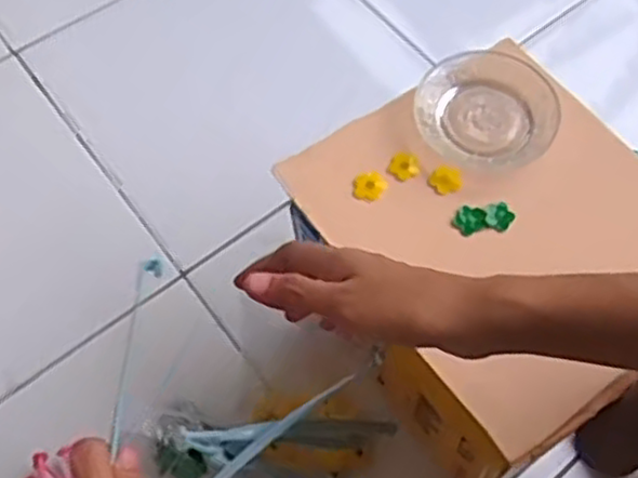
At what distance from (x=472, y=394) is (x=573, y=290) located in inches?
6.57

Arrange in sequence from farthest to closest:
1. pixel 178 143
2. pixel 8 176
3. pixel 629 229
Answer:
pixel 178 143
pixel 8 176
pixel 629 229

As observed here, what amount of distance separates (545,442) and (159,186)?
0.764m

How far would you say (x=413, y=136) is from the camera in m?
0.589

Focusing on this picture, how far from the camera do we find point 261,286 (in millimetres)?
383

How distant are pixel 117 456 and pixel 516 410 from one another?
24.0cm

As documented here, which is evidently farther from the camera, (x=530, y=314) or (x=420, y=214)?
(x=420, y=214)

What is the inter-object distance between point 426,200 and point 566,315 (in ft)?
0.810

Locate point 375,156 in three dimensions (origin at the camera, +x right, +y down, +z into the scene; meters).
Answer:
(0.045, -0.065, 0.591)

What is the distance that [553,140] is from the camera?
0.565 m

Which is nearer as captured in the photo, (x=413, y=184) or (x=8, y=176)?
(x=413, y=184)

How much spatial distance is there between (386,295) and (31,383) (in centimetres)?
56.0

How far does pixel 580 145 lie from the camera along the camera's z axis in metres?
0.563

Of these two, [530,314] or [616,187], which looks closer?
[530,314]

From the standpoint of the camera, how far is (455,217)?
56.4 cm

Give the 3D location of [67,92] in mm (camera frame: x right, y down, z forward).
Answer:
(-333, -198, 1040)

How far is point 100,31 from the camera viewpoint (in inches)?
39.49

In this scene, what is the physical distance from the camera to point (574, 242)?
547mm

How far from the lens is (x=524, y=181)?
22.06 inches

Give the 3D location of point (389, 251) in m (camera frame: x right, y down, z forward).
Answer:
(0.054, 0.009, 0.567)

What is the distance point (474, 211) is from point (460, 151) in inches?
1.98

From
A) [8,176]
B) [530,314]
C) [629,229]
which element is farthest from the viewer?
[8,176]

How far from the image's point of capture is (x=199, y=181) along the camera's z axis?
1118 millimetres
